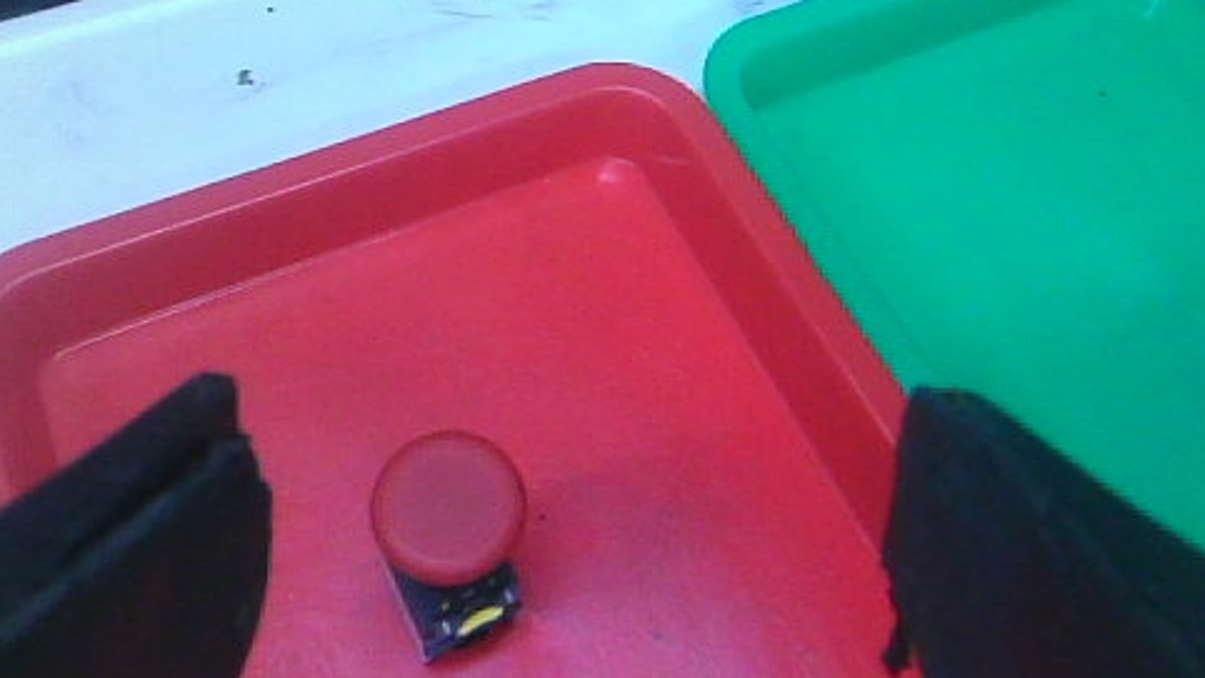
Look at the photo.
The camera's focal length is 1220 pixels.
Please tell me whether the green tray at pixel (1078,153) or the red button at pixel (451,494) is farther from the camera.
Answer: the green tray
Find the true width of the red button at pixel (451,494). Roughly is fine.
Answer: 4 cm
